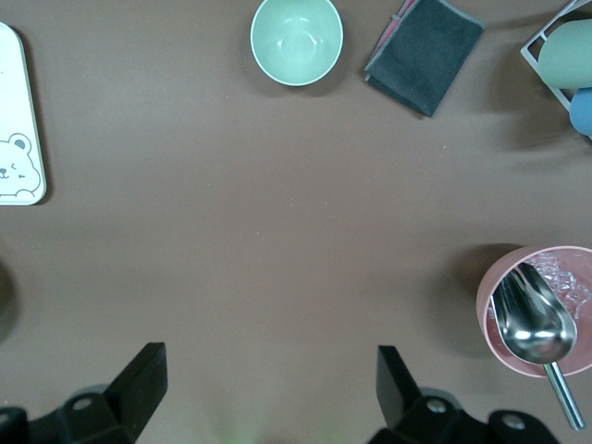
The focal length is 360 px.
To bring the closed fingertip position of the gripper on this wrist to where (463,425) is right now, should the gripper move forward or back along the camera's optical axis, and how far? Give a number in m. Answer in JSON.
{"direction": "back", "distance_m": 0.063}

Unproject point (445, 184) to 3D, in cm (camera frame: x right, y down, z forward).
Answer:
(22.4, -6.0, 54.5)

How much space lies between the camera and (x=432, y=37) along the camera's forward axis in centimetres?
48.9

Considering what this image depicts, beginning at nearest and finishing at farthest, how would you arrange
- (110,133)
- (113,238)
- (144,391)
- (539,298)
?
(144,391)
(539,298)
(110,133)
(113,238)

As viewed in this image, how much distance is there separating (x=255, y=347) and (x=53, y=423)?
53.9cm

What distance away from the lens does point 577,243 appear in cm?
55.6

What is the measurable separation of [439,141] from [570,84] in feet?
0.544

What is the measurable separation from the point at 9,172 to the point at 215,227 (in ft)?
1.114

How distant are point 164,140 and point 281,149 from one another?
181 millimetres

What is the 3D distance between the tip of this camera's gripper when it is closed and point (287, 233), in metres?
0.410

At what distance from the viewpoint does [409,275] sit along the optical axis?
0.578 metres

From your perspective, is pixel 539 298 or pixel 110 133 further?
pixel 110 133

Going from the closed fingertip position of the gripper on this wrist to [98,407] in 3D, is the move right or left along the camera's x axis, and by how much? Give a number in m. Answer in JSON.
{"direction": "left", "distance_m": 0.048}

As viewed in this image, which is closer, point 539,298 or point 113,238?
point 539,298

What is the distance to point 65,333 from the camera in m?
0.625

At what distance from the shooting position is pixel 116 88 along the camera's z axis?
0.535 meters

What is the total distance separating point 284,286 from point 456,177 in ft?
1.047

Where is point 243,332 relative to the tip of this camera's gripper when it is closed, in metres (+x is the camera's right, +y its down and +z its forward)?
(-0.083, 0.126, 0.447)

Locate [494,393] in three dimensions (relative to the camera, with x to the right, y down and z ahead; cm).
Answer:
(34.1, 29.6, 61.6)

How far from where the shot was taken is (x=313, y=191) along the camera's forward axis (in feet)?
1.823

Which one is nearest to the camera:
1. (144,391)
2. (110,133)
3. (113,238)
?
(144,391)

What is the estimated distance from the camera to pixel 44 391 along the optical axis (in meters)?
0.652

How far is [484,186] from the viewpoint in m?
0.543

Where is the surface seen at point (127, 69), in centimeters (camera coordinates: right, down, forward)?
(-25.5, -22.9, 52.8)

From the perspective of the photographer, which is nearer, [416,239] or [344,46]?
[344,46]

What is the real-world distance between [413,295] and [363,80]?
34.6cm

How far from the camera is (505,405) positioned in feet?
2.037
